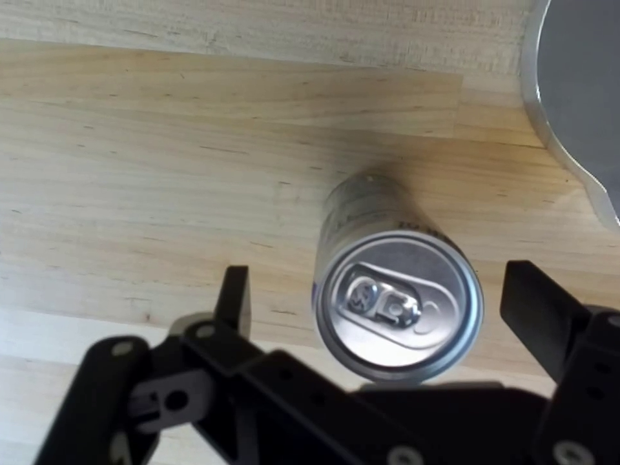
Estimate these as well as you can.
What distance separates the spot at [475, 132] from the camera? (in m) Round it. Around 0.26 meters.
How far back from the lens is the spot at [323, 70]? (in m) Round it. Around 0.26 meters.
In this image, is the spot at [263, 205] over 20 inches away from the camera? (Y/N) N.
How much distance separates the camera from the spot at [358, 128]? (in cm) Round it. Around 26 centimeters.
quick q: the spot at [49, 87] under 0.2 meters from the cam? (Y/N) N.
